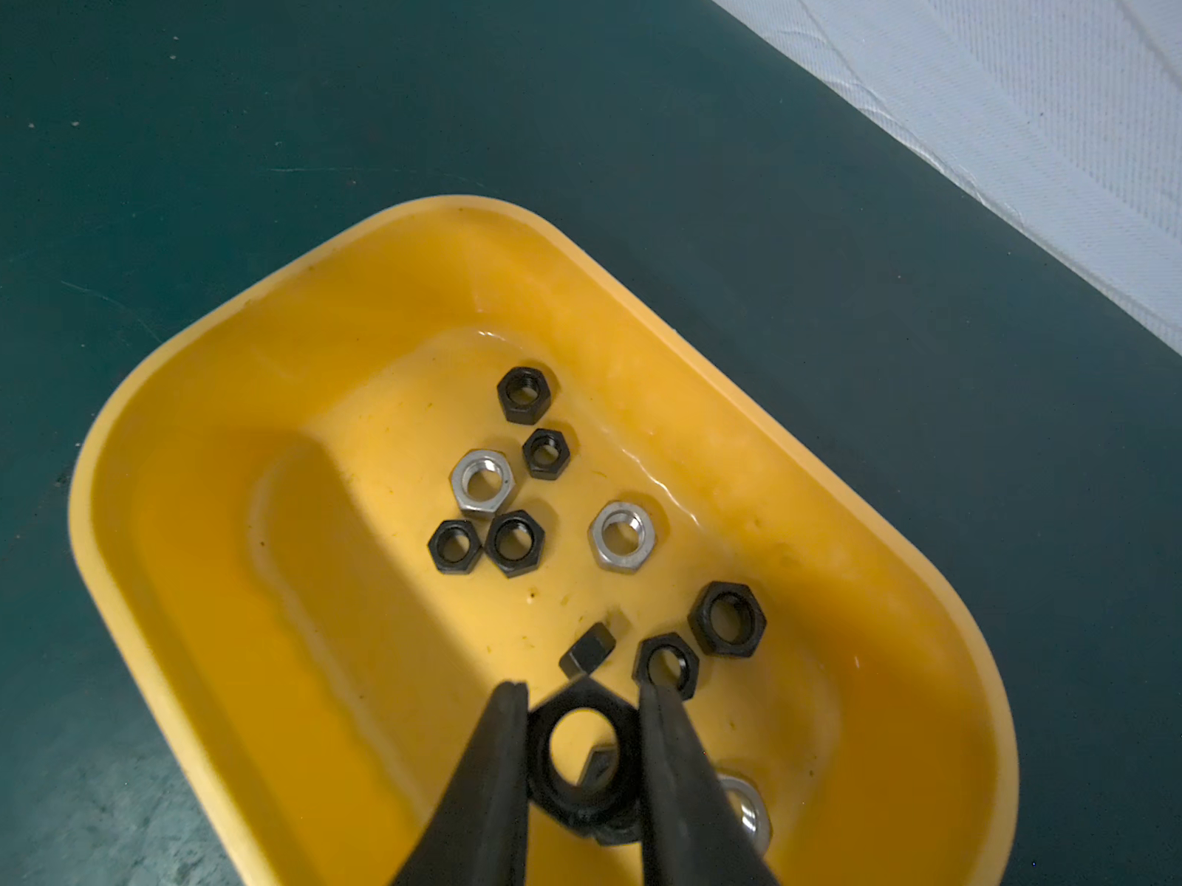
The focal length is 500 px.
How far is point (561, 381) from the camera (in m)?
0.225
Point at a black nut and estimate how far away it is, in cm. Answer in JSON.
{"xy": [577, 808], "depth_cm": 8.5}
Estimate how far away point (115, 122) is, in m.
0.293
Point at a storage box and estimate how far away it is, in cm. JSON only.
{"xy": [193, 431], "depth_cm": 16.6}
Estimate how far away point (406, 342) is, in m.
0.217
